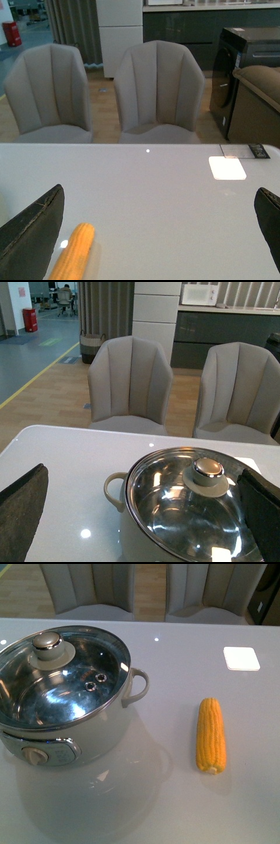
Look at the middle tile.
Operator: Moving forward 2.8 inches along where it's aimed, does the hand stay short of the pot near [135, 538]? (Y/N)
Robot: Y
